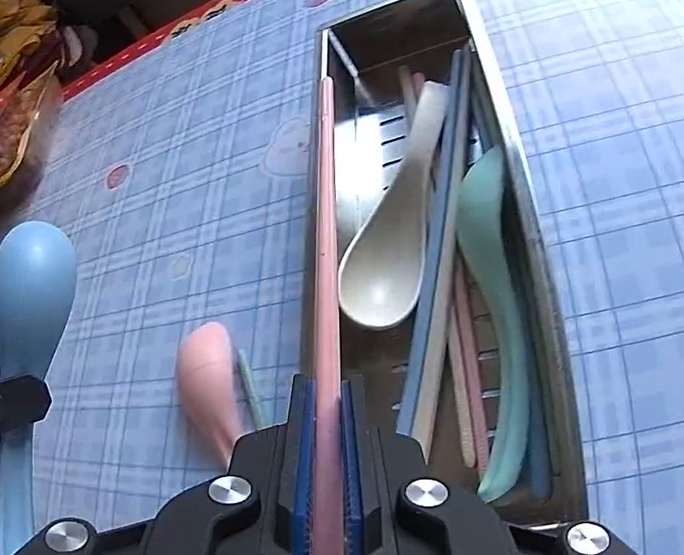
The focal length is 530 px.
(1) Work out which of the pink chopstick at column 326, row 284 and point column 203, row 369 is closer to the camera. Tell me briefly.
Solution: The pink chopstick at column 326, row 284 is closer to the camera.
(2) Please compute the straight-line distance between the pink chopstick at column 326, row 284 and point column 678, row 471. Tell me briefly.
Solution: They're about 143 mm apart.
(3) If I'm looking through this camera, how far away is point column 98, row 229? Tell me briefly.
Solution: That's 381 mm.
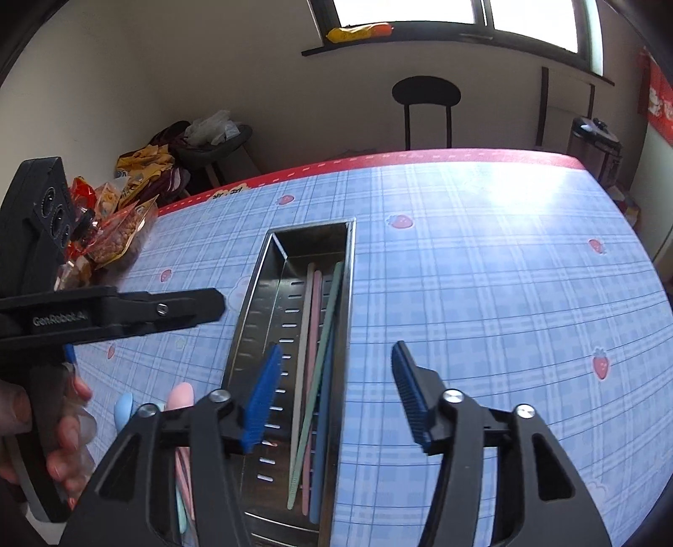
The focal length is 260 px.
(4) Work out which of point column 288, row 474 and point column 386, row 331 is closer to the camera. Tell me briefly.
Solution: Point column 288, row 474 is closer to the camera.
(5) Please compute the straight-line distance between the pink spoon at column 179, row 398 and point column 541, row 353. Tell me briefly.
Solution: They're about 333 mm apart.
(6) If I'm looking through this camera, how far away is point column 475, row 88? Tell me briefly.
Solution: That's 744 mm.
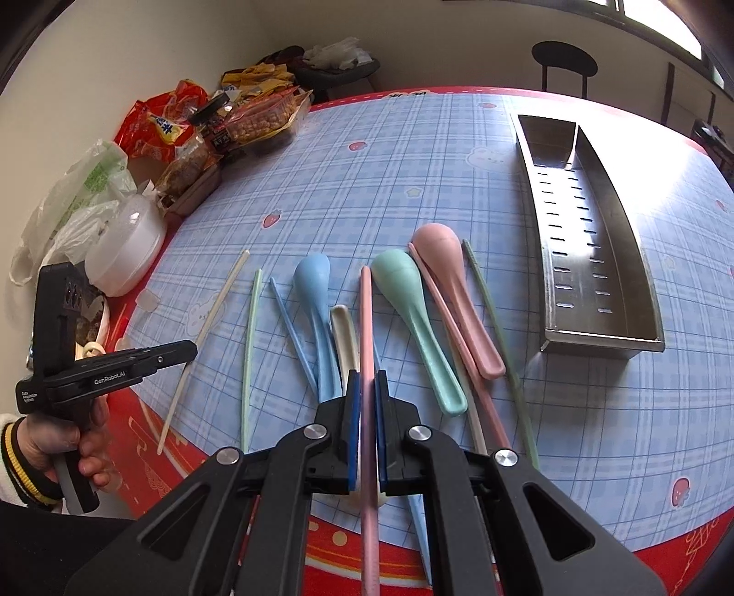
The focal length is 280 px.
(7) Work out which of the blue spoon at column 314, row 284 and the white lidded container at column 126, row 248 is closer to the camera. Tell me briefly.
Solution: The blue spoon is closer to the camera.
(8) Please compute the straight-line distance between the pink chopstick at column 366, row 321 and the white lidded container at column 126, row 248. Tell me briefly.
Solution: They're about 438 mm apart.
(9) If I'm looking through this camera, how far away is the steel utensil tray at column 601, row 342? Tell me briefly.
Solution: That's 120 mm.
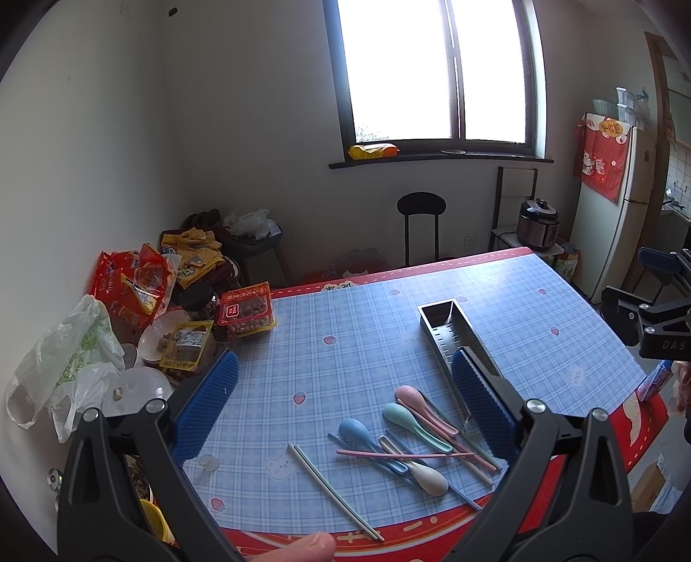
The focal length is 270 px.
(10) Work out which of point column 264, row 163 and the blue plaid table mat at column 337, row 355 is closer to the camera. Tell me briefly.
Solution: The blue plaid table mat at column 337, row 355 is closer to the camera.
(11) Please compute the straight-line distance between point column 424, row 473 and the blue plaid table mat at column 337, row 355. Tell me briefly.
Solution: They're about 313 mm apart.
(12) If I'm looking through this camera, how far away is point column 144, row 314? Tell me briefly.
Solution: That's 560 mm.
